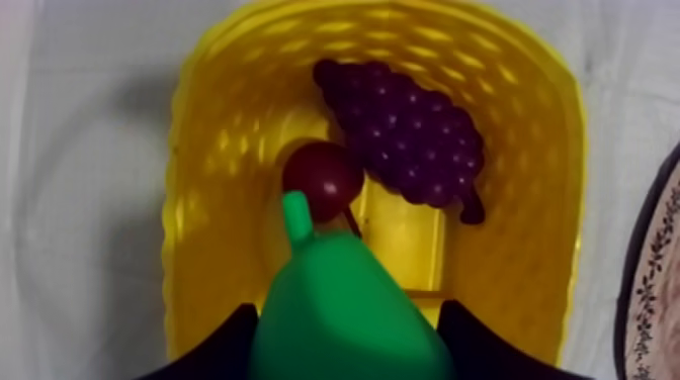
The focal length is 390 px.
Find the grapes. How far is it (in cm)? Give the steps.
Location: (405, 131)
Edges: (378, 181), (426, 90)
Size in the image = √((426 − 378)² + (181 − 90)²) = 103 px
Real size ≈ 6.3 cm
Depth = focal length × real size ÷ size in the image = 390 × 6.3 ÷ 103 = 23.9 cm
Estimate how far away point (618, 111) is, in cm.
26.2
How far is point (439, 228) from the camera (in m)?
0.262
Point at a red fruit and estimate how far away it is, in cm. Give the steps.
Location: (322, 180)
Edges: (296, 150), (348, 204)
Size in the image = √((348 − 296)² + (204 − 150)²) = 75 px
Real size ≈ 4.5 cm
Depth = focal length × real size ÷ size in the image = 390 × 4.5 ÷ 75 = 23.4 cm
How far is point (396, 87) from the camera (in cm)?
22.3
